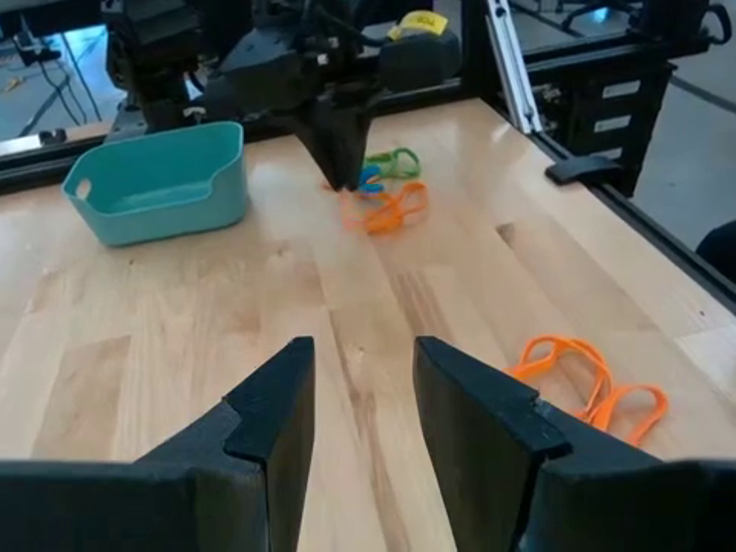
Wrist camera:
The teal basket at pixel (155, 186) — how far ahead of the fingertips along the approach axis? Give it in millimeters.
395 millimeters
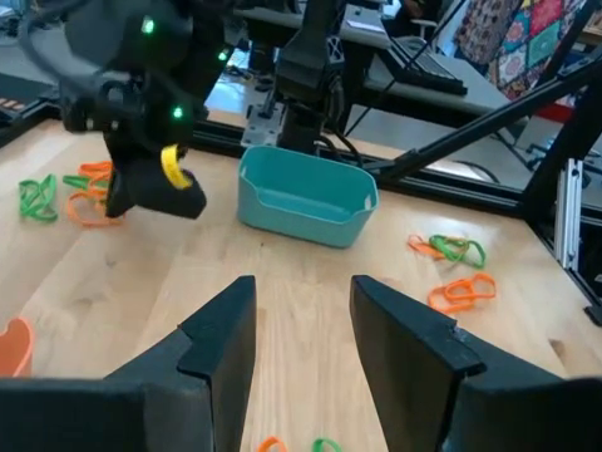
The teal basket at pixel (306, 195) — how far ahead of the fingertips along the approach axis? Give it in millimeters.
399 millimeters
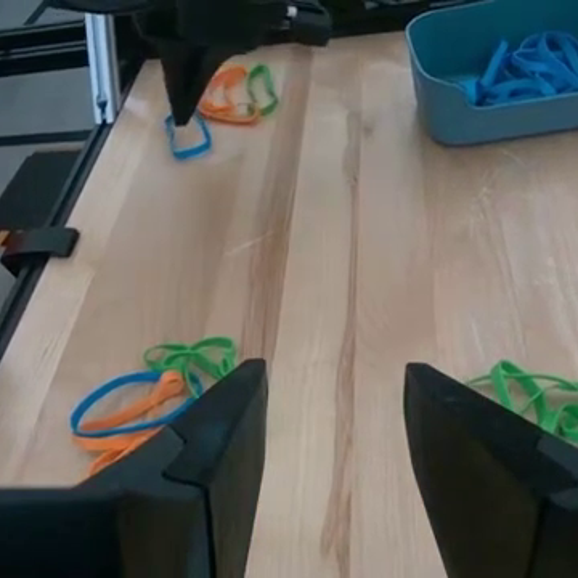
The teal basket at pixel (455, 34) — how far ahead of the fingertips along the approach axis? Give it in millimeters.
356 millimeters
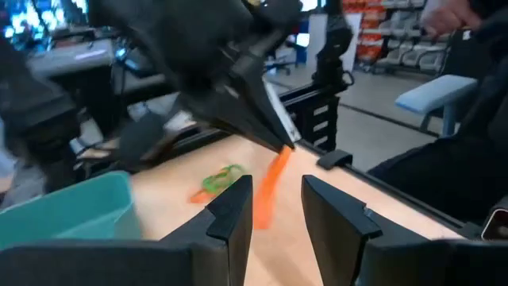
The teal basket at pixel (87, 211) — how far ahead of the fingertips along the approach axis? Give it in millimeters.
189 millimeters
